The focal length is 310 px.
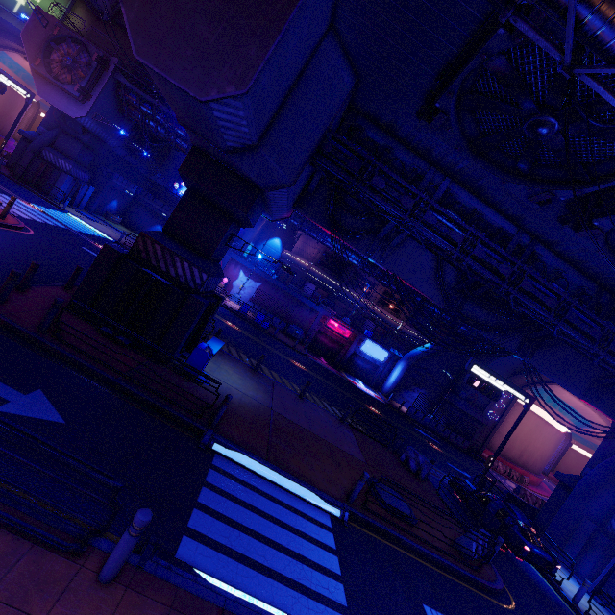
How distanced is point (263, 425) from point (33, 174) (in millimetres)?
33242

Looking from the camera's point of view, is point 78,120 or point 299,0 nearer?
point 299,0

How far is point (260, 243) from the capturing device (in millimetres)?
54031

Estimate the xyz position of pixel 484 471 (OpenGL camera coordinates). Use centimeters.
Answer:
(1185, -1095, -2055)

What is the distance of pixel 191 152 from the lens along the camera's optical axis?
11352 mm

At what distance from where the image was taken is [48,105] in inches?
2645

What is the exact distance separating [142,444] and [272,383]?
9.21 m

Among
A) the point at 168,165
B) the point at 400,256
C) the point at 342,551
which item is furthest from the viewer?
the point at 168,165

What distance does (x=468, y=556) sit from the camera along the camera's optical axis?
1077cm

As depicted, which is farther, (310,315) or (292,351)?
(310,315)

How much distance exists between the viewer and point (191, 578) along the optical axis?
196 inches

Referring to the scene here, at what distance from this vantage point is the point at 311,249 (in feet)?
137

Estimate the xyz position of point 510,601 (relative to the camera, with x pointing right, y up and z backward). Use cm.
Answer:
(689, -995, -1042)

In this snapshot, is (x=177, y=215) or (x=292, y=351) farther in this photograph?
(x=292, y=351)

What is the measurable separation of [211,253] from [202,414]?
6.14 m

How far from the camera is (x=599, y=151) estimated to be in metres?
7.98

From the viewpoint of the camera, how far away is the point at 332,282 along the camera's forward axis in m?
41.2

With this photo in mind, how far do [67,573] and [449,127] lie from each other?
42.1 feet

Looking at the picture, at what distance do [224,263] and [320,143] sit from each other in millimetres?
25275

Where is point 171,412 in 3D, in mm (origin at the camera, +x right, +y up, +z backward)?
(-3897, -3016, -8812)

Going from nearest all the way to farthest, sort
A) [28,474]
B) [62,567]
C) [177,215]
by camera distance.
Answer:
[62,567] → [28,474] → [177,215]

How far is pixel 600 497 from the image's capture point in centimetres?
1667

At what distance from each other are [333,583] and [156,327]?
931cm
